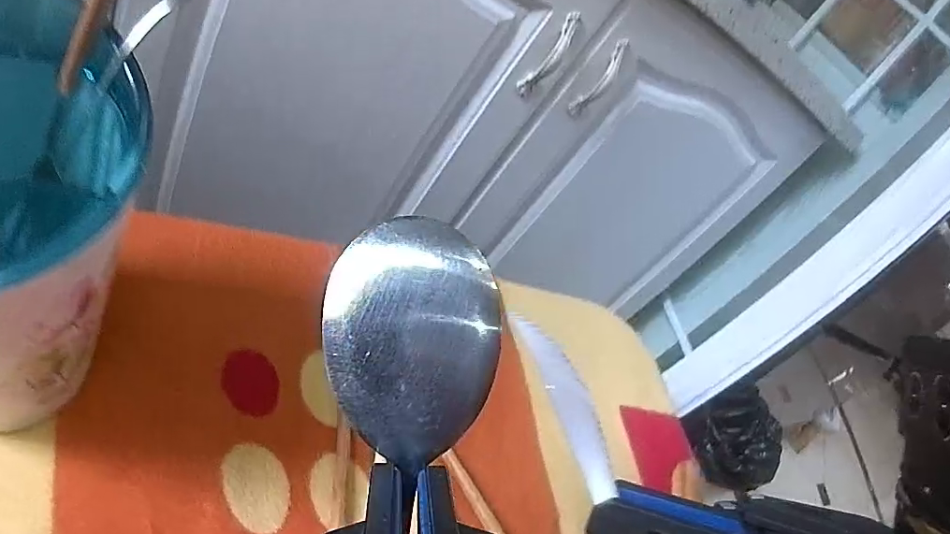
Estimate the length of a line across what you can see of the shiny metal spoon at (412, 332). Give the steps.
Real size ≈ 4.3 cm
Edges: (341, 407), (484, 257)
Size in pixels = √((484 - 341)² + (407 - 257)²) = 207 px
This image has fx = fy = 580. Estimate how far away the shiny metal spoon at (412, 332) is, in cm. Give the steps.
Distance = focal length × real size / size in pixels = 580 × 4.3 / 207 = 12.0 cm
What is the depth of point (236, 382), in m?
0.264
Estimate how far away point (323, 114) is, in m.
0.552
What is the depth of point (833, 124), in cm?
58.0
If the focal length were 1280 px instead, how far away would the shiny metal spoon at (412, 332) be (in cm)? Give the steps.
Distance = focal length × real size / size in pixels = 1280 × 4.3 / 207 = 26.6 cm
